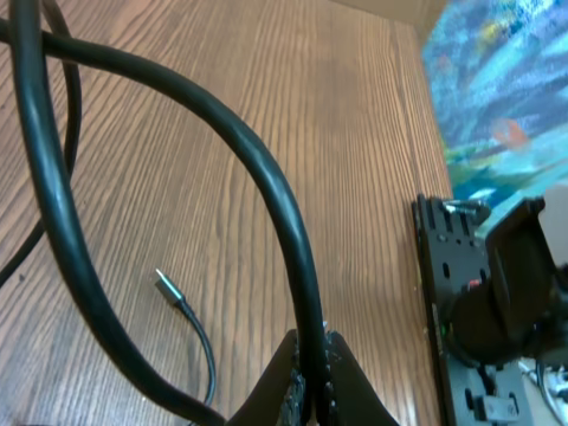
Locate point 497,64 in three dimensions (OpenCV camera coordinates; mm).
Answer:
(420, -293, 716)

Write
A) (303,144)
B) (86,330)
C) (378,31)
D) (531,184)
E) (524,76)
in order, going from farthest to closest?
1. (531,184)
2. (524,76)
3. (378,31)
4. (303,144)
5. (86,330)

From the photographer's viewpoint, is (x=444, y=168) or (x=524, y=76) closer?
(x=444, y=168)

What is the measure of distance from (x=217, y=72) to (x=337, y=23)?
249 mm

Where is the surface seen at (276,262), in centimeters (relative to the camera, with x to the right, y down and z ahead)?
(-0.6, 4.4, 34.8)

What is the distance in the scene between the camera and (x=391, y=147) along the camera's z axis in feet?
1.530

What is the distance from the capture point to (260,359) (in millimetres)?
298

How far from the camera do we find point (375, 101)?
0.510 metres

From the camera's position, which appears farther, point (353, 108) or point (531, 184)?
point (531, 184)

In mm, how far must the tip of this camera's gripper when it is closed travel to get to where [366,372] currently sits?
242

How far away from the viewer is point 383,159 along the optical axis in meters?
0.451

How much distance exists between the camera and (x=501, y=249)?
9.06 inches

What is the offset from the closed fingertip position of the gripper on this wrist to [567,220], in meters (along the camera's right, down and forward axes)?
(0.136, -0.030, 0.087)

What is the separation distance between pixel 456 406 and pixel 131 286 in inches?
10.44

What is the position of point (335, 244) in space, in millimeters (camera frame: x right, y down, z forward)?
(51, 30, 370)

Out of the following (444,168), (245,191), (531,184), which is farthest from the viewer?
(531,184)

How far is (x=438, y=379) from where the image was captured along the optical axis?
306 millimetres

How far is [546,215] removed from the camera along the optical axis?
197 millimetres

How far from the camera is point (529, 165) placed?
919mm

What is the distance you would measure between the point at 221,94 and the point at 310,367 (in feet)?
1.371

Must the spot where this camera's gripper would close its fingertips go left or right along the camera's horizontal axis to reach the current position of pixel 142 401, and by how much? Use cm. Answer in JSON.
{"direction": "left", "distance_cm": 10.3}

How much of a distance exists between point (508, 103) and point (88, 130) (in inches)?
31.36

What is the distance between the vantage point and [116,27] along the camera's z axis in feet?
1.574

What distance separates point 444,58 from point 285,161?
500 millimetres

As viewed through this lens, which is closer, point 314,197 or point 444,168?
point 314,197

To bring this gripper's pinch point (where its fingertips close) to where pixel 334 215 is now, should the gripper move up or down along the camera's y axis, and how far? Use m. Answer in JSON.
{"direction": "up", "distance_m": 0.031}

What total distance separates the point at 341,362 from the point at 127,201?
0.317m
